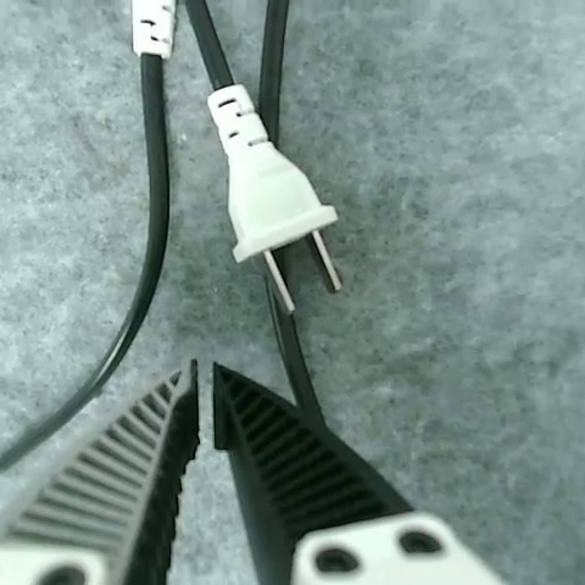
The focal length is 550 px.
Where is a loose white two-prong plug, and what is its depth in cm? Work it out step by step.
Location: (274, 200)
Edge pixels: (232, 223), (301, 172)
Apparent size = sqrt((301 - 232)**2 + (223 - 172)**2) = 86 px
Real size ~ 1.7 cm
Distance = focal length * real size / apparent size = 550 * 1.7 / 86 = 10.9 cm
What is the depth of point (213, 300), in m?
0.121
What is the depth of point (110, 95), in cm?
12.0
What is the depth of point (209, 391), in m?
0.123
